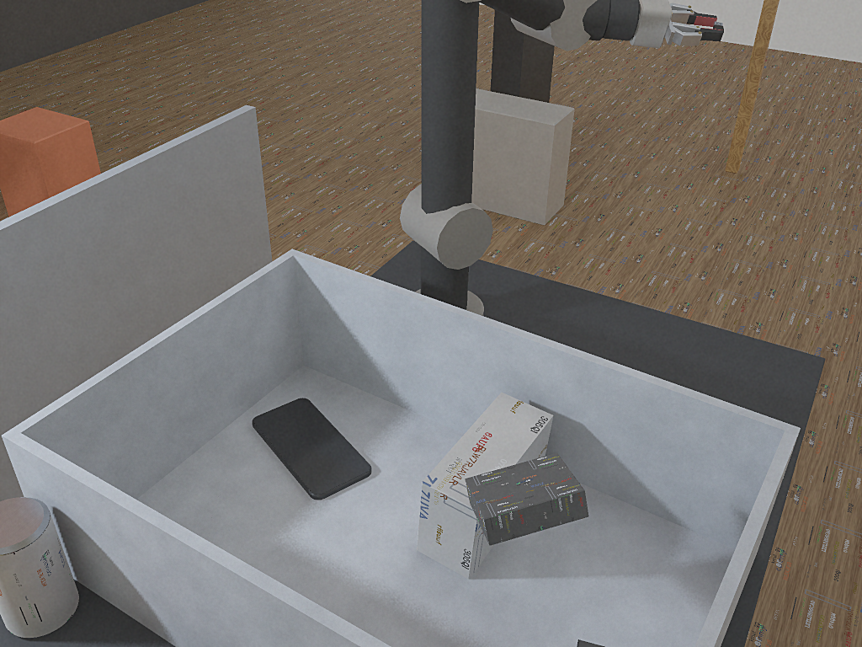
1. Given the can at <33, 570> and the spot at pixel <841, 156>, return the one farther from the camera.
the spot at pixel <841, 156>
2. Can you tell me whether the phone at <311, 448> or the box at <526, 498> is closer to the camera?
the box
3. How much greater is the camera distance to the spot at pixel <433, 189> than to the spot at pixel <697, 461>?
8.2 inches
